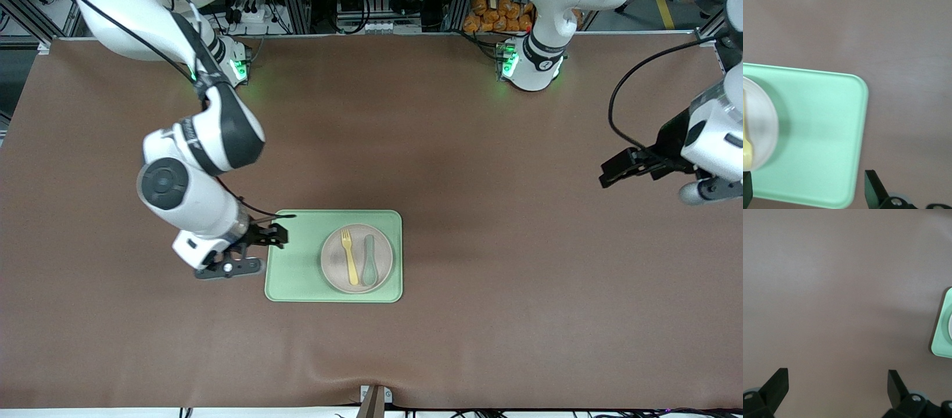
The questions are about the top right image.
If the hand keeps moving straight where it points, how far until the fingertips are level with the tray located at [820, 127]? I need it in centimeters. 22.0 cm
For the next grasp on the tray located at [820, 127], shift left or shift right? right
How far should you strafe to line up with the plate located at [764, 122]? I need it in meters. left 0.099 m
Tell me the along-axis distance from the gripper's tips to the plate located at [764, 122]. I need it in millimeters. 227 mm
